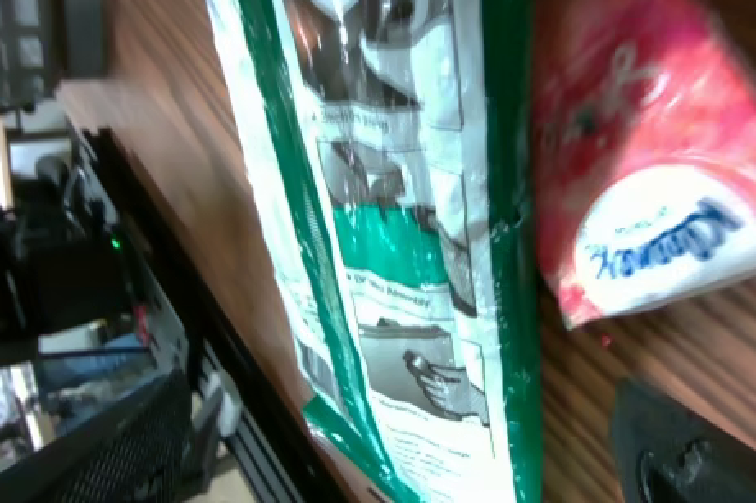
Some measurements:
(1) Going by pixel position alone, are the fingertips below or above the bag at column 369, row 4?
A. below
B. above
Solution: A. below
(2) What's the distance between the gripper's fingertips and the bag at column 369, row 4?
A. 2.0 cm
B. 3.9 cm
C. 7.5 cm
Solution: C. 7.5 cm
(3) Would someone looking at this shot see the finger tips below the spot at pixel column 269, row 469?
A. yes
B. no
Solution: B. no
